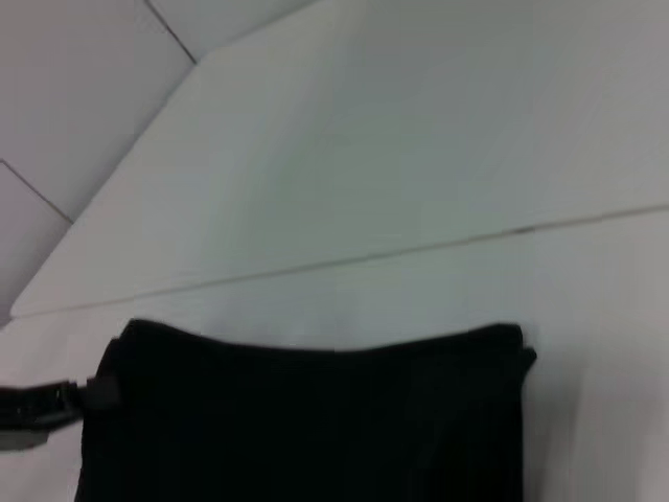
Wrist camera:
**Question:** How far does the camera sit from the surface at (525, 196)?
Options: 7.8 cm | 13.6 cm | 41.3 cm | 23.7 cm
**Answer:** 41.3 cm

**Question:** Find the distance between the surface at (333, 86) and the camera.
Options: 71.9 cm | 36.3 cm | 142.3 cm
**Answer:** 71.9 cm

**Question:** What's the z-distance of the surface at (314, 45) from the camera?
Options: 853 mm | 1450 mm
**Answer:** 853 mm

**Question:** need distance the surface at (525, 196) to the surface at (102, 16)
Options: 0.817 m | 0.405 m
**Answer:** 0.817 m

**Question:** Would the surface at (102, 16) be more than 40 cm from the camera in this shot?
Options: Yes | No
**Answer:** Yes

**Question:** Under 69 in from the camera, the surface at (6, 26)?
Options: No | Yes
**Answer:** Yes

